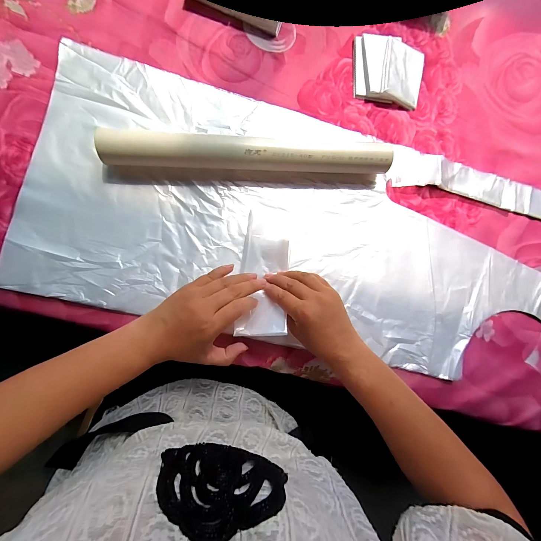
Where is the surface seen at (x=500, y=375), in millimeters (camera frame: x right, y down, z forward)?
(336, 153, 380)

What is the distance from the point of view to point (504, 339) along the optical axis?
0.382 meters

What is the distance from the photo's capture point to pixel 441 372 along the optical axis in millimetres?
363

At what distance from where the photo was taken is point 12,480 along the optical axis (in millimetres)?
282

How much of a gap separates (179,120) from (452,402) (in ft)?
1.749

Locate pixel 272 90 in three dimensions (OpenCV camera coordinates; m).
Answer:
(0.003, -0.245, 0.354)

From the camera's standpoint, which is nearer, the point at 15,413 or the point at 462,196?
the point at 15,413

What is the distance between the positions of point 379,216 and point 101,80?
398 millimetres

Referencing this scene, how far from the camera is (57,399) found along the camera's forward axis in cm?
22.1

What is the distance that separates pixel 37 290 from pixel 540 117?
29.53 inches

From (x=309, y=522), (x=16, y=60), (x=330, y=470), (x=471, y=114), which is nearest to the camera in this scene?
(x=309, y=522)

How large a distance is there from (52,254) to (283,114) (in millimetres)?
340

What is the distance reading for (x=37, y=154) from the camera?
310 millimetres

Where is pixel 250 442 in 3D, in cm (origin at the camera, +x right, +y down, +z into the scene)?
(-2.2, 19.0, 28.7)

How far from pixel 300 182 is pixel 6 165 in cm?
35.5

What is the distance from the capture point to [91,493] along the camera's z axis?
0.575 feet

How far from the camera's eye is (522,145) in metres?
0.400

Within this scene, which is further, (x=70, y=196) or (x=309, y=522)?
(x=70, y=196)

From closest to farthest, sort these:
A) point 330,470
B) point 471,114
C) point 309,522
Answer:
point 309,522 → point 330,470 → point 471,114

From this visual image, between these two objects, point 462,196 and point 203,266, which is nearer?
point 203,266

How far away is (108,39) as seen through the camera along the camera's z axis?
1.079 feet

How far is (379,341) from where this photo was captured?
356 mm

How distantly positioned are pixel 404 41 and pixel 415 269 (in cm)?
33.6
